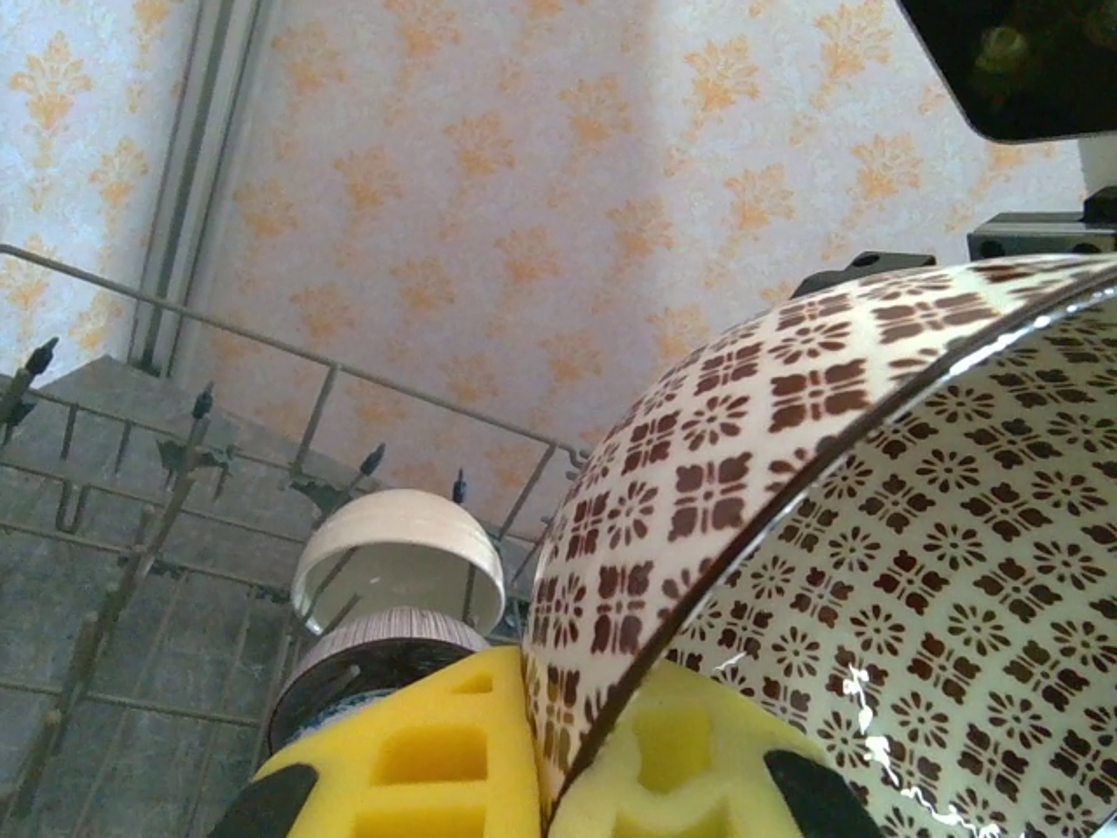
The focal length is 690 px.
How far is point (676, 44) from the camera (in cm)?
49.3
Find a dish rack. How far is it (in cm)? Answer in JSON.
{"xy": [152, 638], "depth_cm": 38.6}
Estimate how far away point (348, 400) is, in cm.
64.0
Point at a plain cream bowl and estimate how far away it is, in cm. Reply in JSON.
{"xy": [416, 545], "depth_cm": 37.5}
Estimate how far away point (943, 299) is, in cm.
6.4
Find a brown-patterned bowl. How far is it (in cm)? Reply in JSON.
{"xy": [770, 505], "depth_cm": 5.4}
